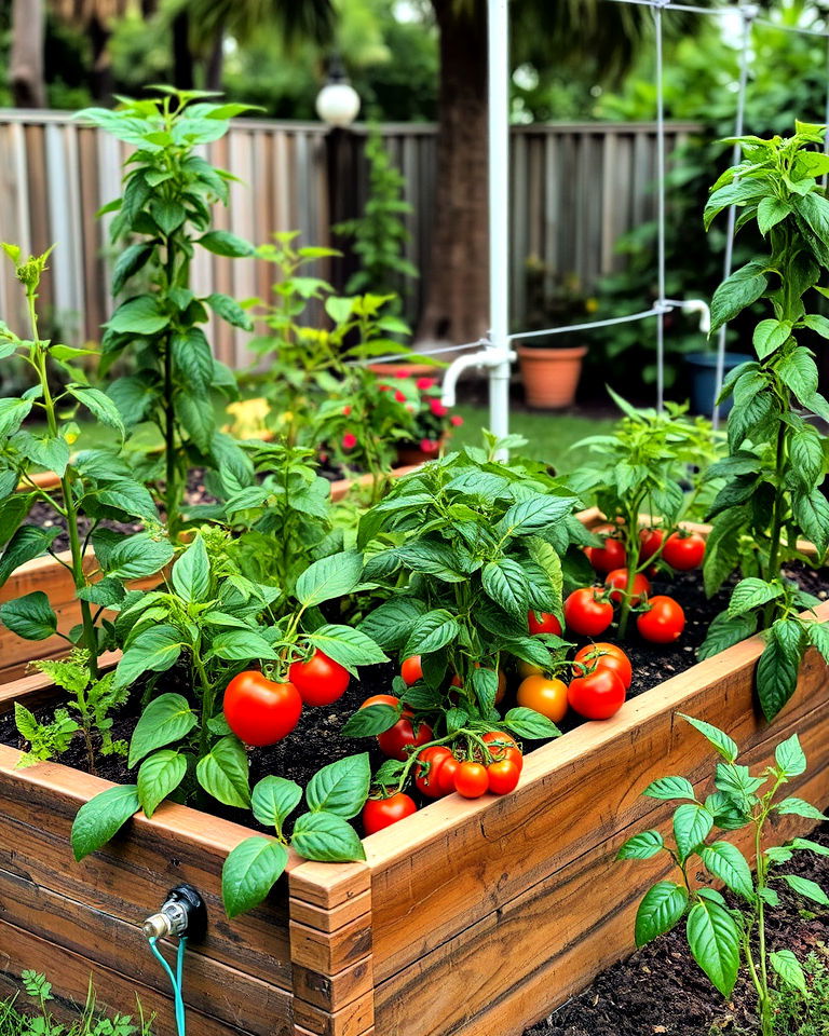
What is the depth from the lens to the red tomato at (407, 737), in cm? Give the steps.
Opposite edges: (386, 757), (426, 724)
Physical span parallel to the image plane: about 8.2 cm
Span in pixels = sqrt((426 - 386)^2 + (757 - 724)^2) = 52 px
Focal length: about 1210 px
Depth = focal length * physical span / span in pixels = 1210 * 8.2 / 52 = 190.8 cm
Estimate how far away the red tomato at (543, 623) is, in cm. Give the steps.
Opposite edges: (528, 623), (561, 625)
Physical span parallel to the image plane: about 6.1 cm
Span in pixels = sqrt((561 - 528)^2 + (625 - 623)^2) = 33 px
Depth = focal length * physical span / span in pixels = 1210 * 6.1 / 33 = 223.7 cm
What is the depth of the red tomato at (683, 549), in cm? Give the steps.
Opposite edges: (661, 552), (705, 552)
Physical span parallel to the image plane: about 9.9 cm
Span in pixels = 705 - 661 = 44 px
Depth = focal length * physical span / span in pixels = 1210 * 9.9 / 44 = 272.2 cm
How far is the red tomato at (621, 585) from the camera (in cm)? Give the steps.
Opposite edges: (605, 586), (650, 586)
Physical span parallel to the image plane: about 9.4 cm
Span in pixels = 650 - 605 = 45 px
Depth = focal length * physical span / span in pixels = 1210 * 9.4 / 45 = 252.8 cm
